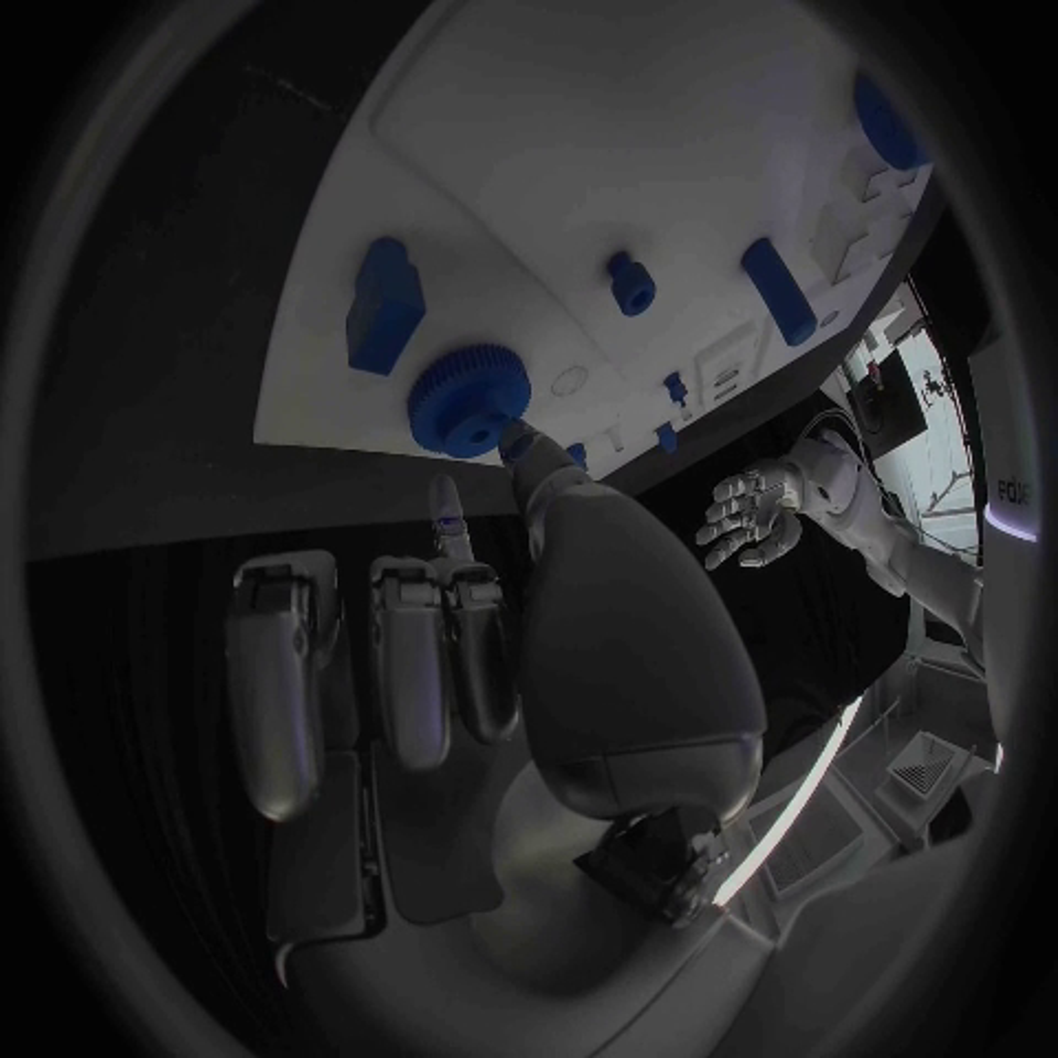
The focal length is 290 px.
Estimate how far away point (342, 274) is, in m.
0.06
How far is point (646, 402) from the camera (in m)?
0.23
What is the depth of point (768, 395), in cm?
36.1
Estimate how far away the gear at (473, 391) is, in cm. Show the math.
Real size ≈ 5.4 cm
Opposite edges: (427, 448), (508, 349)
Size in the image = √((508 − 427)² + (448 − 349)²) = 128 px
Depth = focal length × real size / size in the image = 290 × 5.4 / 128 = 12.2 cm
